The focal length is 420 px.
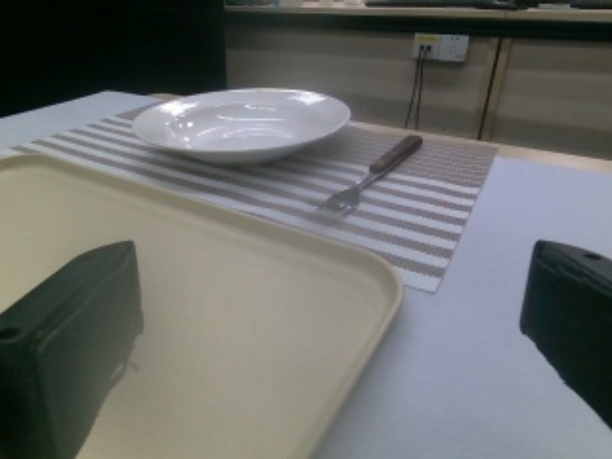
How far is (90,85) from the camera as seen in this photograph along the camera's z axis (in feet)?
3.155

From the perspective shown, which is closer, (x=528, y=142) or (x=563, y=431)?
(x=563, y=431)

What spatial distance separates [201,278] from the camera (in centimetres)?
23.4

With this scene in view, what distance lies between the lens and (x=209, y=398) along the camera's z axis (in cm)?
16.6

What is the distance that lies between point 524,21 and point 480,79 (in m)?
0.249

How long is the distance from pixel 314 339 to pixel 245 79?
1.593 m

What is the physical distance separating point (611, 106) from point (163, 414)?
59.46 inches

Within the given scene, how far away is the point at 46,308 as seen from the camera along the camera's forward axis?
0.062 metres

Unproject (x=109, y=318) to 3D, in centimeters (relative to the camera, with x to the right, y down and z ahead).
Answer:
(-3.6, 1.6, 7.5)

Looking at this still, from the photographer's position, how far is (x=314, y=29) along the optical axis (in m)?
1.458

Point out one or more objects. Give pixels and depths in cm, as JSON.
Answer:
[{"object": "tray", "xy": [205, 287], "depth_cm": 22.6}]

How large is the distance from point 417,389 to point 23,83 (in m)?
0.973

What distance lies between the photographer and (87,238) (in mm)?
271

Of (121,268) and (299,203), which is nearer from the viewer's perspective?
(121,268)

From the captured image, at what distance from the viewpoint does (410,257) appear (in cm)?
25.6

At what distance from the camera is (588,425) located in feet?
0.521

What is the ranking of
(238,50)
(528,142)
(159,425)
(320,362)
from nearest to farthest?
(159,425), (320,362), (528,142), (238,50)

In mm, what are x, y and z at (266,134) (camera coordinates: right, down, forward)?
(-42, -101, 441)
